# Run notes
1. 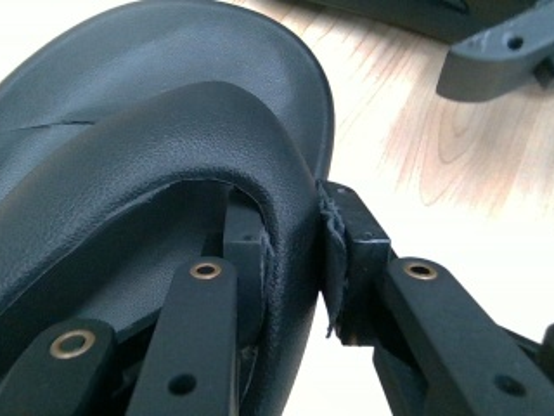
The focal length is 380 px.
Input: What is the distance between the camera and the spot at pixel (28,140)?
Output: 9.1 centimeters
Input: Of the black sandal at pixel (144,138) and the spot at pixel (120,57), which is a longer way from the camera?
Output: The spot at pixel (120,57)
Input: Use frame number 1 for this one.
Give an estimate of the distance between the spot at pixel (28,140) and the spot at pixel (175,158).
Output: 4.8 centimeters
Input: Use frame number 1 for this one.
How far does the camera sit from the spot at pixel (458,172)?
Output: 20.9 centimeters
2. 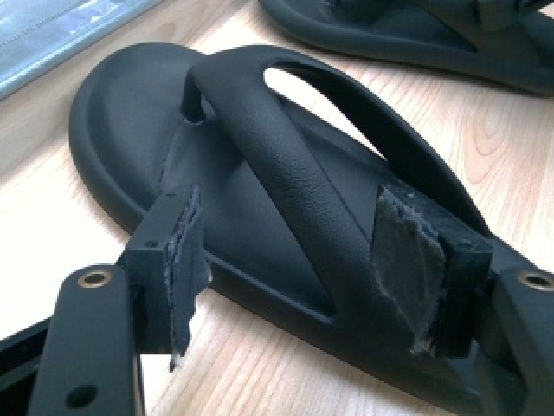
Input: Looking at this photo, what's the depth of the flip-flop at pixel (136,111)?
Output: 19.0 centimeters
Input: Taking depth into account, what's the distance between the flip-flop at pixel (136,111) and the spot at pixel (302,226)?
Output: 10.9 centimeters
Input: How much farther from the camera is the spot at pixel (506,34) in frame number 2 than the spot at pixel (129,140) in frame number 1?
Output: 22.2 centimeters
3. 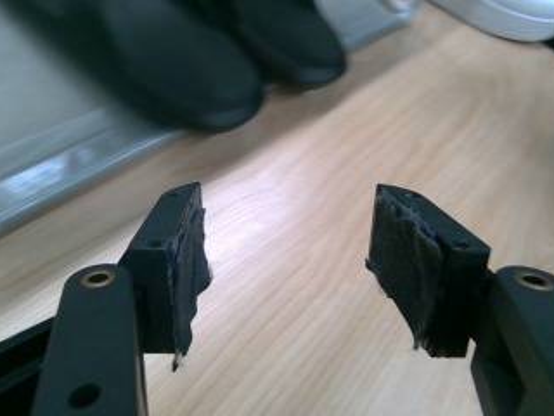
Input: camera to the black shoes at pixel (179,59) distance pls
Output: 23.9 centimeters
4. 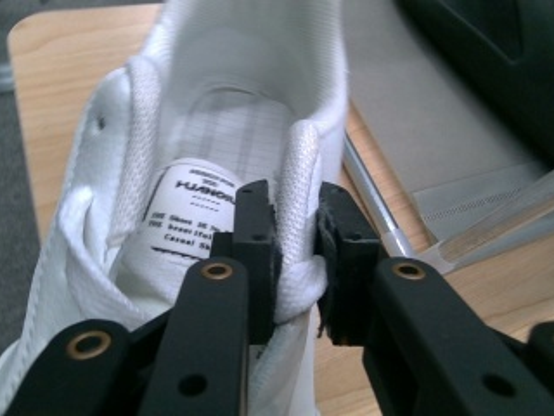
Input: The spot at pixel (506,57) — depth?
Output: 24.2 centimeters
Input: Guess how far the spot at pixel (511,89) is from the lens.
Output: 24.3 centimeters
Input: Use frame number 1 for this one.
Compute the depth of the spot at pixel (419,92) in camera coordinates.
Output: 21.1 centimeters
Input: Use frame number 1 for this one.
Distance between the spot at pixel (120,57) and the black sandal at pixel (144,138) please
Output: 5.2 centimeters
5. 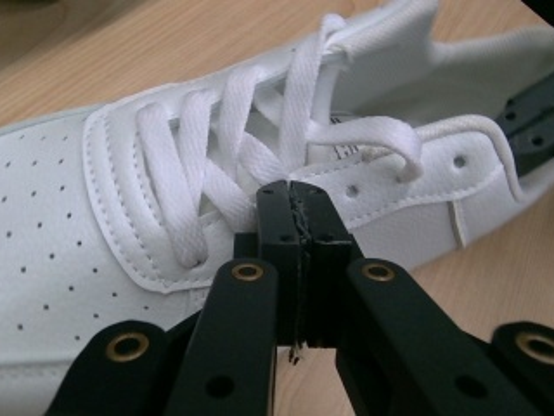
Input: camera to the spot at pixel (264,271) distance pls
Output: 6.9 centimeters
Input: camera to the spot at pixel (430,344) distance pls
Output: 5.6 centimeters
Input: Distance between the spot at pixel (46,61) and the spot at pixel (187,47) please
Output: 7.5 centimeters
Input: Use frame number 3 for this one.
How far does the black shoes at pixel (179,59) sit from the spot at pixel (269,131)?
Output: 8.2 centimeters
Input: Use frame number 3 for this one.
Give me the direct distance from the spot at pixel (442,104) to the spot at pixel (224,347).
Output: 31.1 centimeters
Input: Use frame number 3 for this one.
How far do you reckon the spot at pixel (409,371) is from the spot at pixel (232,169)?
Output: 16.6 centimeters
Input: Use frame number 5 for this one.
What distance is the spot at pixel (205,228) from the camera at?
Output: 9.9 centimeters
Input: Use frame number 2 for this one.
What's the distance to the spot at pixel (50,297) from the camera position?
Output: 15.3 centimeters
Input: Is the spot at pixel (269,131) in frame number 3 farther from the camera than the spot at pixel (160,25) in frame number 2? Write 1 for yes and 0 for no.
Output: 1
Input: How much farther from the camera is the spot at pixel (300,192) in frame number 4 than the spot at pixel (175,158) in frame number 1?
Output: 2.4 centimeters
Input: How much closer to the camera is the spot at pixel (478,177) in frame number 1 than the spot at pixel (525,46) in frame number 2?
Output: 8.5 centimeters
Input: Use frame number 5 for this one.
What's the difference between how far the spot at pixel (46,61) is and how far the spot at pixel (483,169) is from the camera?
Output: 5.2 centimeters
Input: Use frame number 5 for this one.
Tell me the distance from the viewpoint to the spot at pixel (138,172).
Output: 9.5 centimeters
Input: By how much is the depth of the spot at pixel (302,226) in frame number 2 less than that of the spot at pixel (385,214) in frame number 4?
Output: 5.0 centimeters
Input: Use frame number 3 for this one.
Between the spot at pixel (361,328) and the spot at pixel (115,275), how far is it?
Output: 18.9 centimeters
